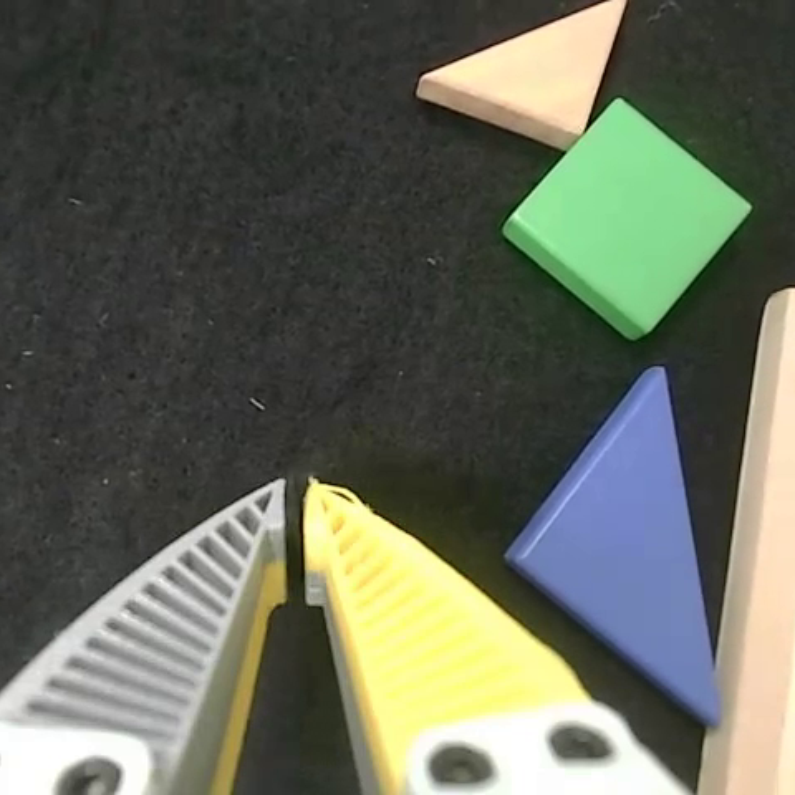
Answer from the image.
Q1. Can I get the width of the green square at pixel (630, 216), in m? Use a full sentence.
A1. In reality, the green square at pixel (630, 216) is 0.034 m wide.

